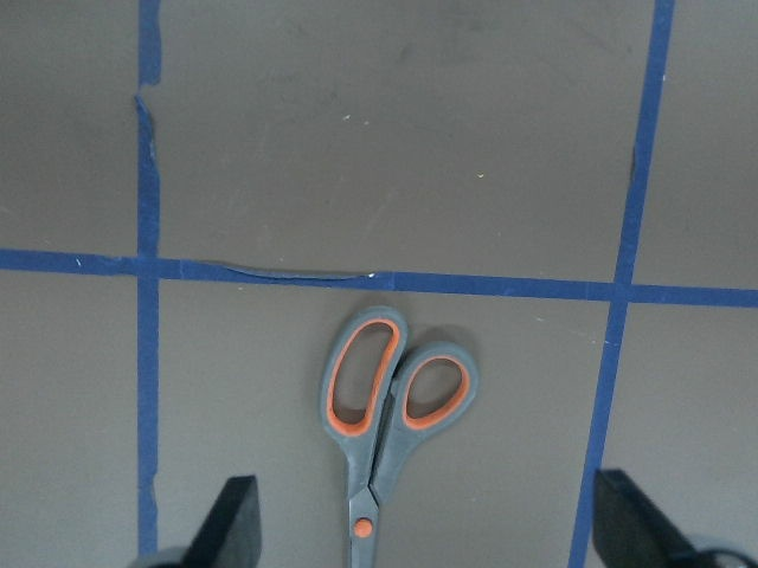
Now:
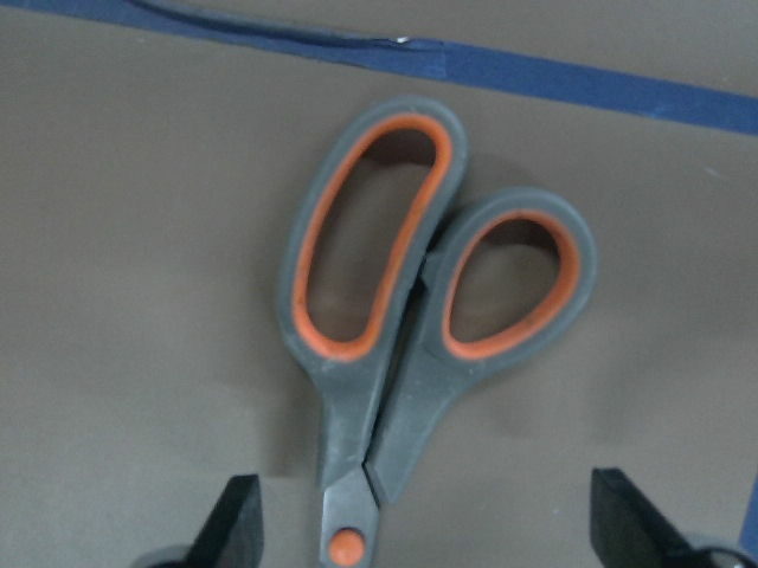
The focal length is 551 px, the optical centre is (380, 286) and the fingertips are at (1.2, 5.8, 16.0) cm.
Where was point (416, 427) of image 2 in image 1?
[393, 465]
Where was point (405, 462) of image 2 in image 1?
[389, 482]
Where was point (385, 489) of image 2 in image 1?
[380, 497]
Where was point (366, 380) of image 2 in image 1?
[366, 444]
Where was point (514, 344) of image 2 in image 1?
[439, 420]
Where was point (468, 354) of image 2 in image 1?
[416, 427]
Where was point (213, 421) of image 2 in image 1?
[288, 469]
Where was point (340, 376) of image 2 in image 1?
[353, 444]
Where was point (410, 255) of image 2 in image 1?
[383, 383]
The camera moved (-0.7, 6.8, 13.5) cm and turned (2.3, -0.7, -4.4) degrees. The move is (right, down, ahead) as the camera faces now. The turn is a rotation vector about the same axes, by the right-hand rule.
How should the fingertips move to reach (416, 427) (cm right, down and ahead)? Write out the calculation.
Match in image 1: (393, 465)
Lens distortion: small
Without the rotation = (393, 465) rotated by (-2.3, 0.7, 4.4) degrees = (385, 491)
Parallax in y = 491 - 427 = 64 px
Pixels from centre = 491 - 286 = 205 px
Depth = (focal length * move down - pixels from centre * move ahead) / parallax = (551 * 6.8 - 205 * 13.5) / 64 = (3746.8 - 2767.5) / 64 = 979.3 / 64 = 15.3 cm
Right of the camera = (x - centre x) * depth / focal length = (416 - 380) * 15.3 / 551 = 1.0 cm
Down from the camera = (y - centre y) * depth / focal length = (427 - 286) * 15.3 / 551 = 3.9 cm
From the fingertips = (right, down, depth) - fingertips = (1.0, 3.9, 15.3) - (1.2, 5.8, 16.0) = (-0.2, -1.9, -0.7) cm
Between the fingers? no
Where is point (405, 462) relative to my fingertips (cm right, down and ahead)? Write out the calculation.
Match in image 1: (389, 482)
Lens distortion: too large to triangulate
Estimated depth: about 15.0 cm
Right of the camera = (x - centre x) * depth / focal length = (405 - 380) * 15.0 / 551 = 0.7 cm
Down from the camera = (y - centre y) * depth / focal length = (462 - 286) * 15.0 / 551 = 4.8 cm
From the fingertips = (right, down, depth) - fingertips = (0.7, 4.8, 15.0) - (1.2, 5.8, 16.0) = (-0.5, -1.0, -1.0) cm
Between the fingers? maybe
